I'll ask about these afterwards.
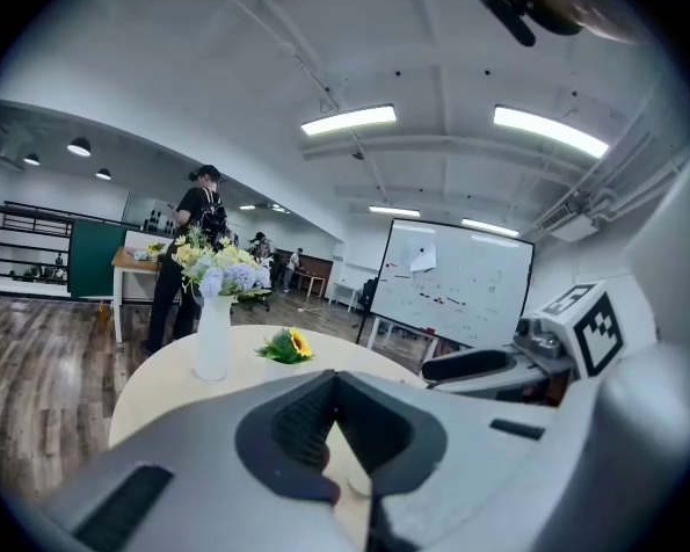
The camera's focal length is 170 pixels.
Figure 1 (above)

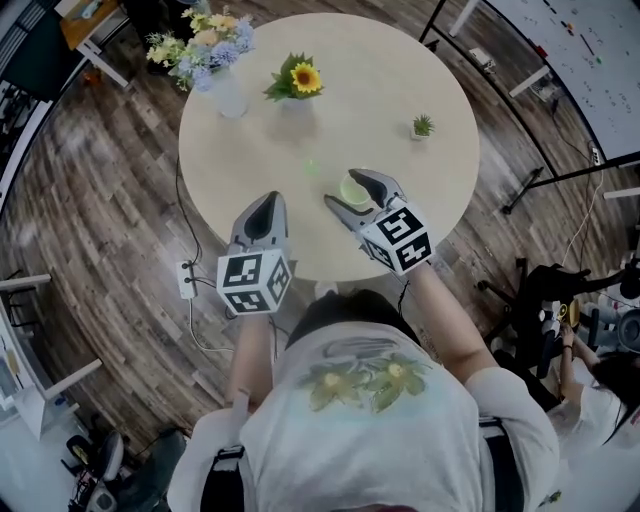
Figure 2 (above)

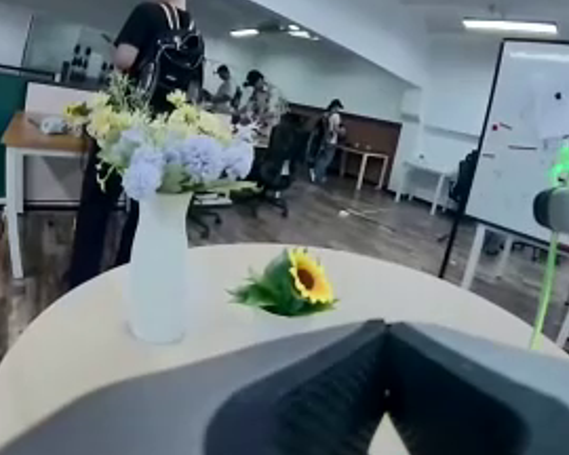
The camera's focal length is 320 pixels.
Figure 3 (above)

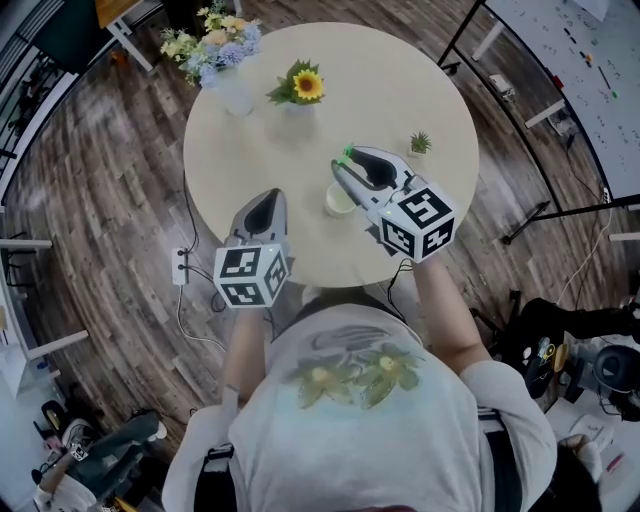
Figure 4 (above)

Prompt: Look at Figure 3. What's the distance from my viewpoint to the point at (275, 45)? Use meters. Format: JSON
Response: {"estimate_m": 5.11}

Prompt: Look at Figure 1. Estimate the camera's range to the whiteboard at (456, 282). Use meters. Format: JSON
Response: {"estimate_m": 1.21}

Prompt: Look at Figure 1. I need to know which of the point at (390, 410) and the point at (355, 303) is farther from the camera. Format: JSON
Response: {"estimate": "point at (355, 303)"}

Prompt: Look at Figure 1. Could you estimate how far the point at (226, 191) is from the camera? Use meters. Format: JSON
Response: {"estimate_m": 3.88}

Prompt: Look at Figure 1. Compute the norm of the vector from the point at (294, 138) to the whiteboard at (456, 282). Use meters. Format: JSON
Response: {"estimate_m": 3.73}

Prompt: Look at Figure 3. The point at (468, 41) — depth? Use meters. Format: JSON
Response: {"estimate_m": 3.79}

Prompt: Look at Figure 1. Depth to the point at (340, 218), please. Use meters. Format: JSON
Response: {"estimate_m": 5.09}

